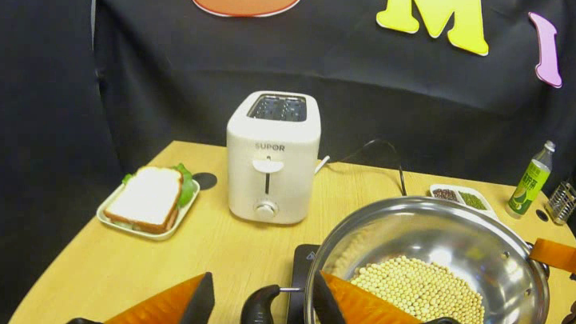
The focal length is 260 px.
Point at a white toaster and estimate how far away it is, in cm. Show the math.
Position in the image: (275, 120)
Edge pixels: (227, 152), (317, 161)
Span in pixels = sqrt((317 - 227)^2 + (161 - 152)^2) = 90 px
Real span ≈ 10.9 cm
Distance = focal length * real span / span in pixels = 260 * 10.9 / 90 = 31.5 cm
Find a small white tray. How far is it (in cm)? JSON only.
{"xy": [182, 210], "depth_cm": 34.8}
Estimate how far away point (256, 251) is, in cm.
31.2
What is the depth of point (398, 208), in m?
0.210
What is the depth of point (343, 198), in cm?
42.7
